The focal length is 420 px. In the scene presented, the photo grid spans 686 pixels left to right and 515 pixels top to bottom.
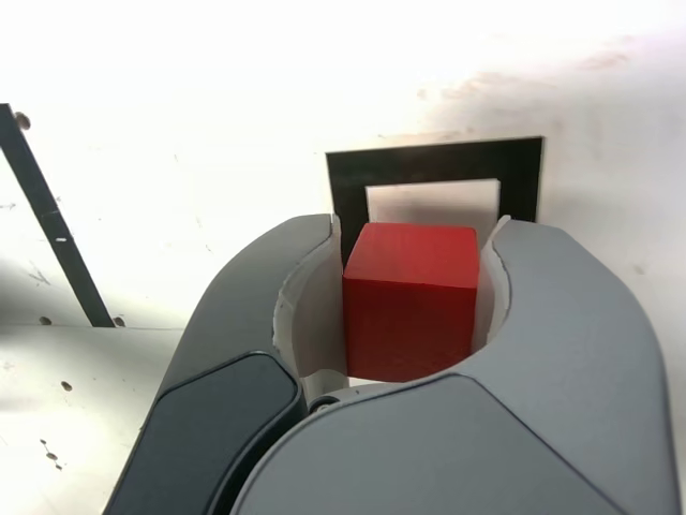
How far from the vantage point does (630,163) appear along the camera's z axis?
177mm

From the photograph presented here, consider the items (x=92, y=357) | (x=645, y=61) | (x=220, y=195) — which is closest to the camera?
(x=645, y=61)

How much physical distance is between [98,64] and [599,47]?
224 millimetres

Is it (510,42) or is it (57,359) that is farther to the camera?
(57,359)

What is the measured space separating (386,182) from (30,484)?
49.9cm

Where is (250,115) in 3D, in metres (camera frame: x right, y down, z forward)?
(-0.043, -0.068, 0.200)

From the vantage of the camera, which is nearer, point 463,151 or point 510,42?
point 510,42

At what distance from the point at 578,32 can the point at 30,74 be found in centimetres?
25.6

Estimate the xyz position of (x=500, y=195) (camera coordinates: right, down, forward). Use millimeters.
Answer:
(75, -29, 195)

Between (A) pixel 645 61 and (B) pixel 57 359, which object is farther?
(B) pixel 57 359

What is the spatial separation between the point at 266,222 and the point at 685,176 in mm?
193

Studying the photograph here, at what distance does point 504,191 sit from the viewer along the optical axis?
0.634 ft

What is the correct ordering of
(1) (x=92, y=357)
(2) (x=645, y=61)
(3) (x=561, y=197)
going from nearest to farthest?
1. (2) (x=645, y=61)
2. (3) (x=561, y=197)
3. (1) (x=92, y=357)

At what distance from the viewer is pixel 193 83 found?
0.198 m

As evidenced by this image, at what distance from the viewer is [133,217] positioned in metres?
0.243

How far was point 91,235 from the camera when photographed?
0.839 feet

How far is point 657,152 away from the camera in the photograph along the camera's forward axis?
0.173 metres

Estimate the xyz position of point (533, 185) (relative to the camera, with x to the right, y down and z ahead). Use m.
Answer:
(0.088, -0.033, 0.190)

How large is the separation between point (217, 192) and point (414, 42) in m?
0.122

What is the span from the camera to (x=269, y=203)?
0.221m

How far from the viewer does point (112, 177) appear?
0.233 metres

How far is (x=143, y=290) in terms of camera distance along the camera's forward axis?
0.269 meters

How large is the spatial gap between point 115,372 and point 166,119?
0.680 feet
